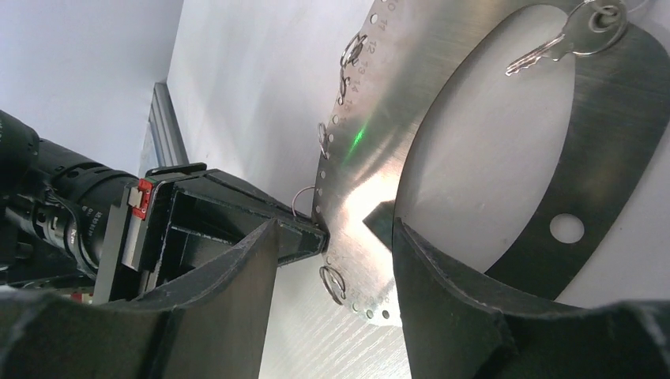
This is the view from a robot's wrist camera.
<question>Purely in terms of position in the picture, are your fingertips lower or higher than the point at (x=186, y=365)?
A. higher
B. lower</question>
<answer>A</answer>
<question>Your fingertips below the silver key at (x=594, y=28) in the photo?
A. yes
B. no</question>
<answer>A</answer>
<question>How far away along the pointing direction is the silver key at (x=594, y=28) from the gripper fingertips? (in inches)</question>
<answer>0.7 in</answer>
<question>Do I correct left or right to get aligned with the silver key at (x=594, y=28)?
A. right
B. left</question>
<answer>A</answer>
